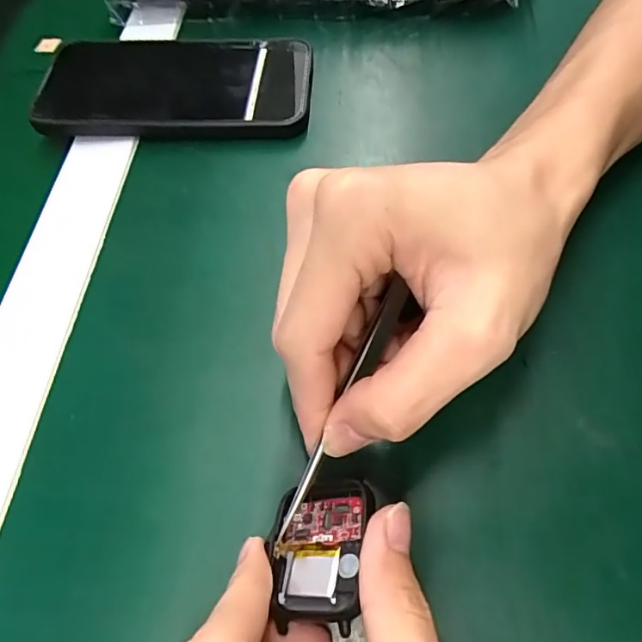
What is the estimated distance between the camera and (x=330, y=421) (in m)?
0.17

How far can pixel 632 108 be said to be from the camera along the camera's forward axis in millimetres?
208

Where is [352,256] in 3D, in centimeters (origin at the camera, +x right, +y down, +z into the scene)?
(0.9, -1.9, 14.7)

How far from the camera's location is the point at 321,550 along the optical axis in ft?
0.54

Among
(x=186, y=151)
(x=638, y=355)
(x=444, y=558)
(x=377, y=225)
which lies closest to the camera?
(x=377, y=225)

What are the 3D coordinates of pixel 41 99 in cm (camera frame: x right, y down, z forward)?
(-16.4, -13.0, 29.0)

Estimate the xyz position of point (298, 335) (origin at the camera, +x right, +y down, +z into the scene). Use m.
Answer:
(-0.007, 0.004, 0.154)

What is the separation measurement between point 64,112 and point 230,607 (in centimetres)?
27.6

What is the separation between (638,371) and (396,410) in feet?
0.39

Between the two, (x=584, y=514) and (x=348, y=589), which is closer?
(x=348, y=589)

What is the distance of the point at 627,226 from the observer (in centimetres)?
24.1

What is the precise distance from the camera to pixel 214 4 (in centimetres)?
34.0

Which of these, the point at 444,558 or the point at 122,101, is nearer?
the point at 444,558

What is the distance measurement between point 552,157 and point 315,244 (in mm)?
102

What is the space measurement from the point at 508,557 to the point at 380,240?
119 millimetres

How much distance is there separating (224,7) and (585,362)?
12.64 inches

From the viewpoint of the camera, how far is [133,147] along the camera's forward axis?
29.3 cm

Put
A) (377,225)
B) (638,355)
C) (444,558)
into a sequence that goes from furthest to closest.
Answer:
(638,355), (444,558), (377,225)

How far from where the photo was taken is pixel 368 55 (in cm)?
31.5

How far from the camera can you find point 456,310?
0.15 metres

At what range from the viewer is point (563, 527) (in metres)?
0.18

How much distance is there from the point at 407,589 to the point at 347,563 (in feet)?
0.07

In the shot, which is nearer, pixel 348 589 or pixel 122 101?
pixel 348 589
